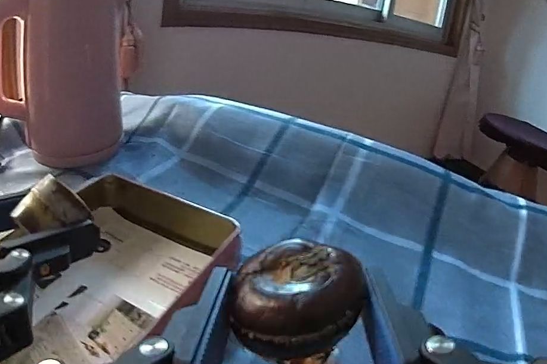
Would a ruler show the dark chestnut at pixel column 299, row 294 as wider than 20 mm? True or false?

True

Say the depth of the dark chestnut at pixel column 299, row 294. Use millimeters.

97 mm

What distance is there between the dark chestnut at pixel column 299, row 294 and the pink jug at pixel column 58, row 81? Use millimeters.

411 mm

